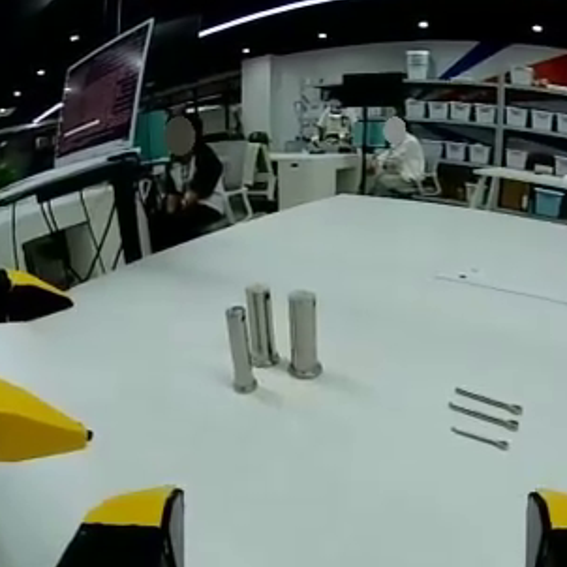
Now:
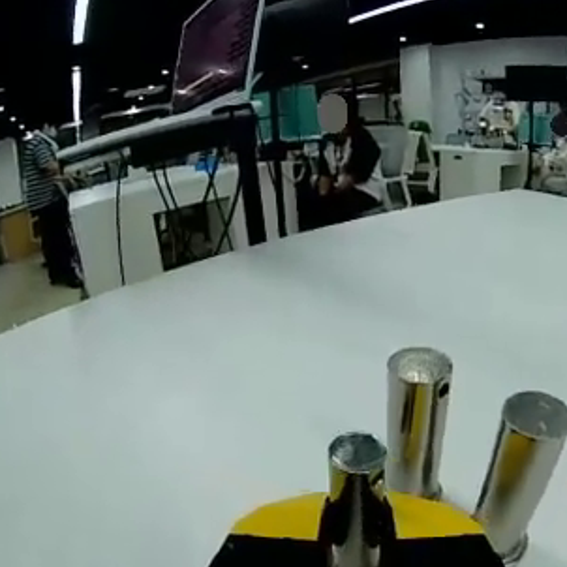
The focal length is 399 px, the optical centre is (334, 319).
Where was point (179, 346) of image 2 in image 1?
[117, 324]
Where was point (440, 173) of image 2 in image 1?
[278, 182]
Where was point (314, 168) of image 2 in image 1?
[160, 186]
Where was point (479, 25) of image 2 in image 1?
[322, 35]
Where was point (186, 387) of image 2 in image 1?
[133, 341]
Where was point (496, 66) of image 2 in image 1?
[335, 74]
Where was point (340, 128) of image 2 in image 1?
[187, 150]
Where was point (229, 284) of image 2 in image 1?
[133, 287]
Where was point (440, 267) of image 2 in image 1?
[272, 261]
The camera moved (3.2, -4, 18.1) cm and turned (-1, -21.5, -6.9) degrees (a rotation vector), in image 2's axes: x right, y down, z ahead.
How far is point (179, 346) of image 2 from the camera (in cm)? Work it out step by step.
Match in image 1: (117, 324)
Lens distortion: too large to triangulate
Estimated depth ≈ 26.3 cm
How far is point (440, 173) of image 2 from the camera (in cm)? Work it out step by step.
Match in image 1: (278, 182)
Lens distortion: too large to triangulate
Estimated depth ≈ 321.3 cm
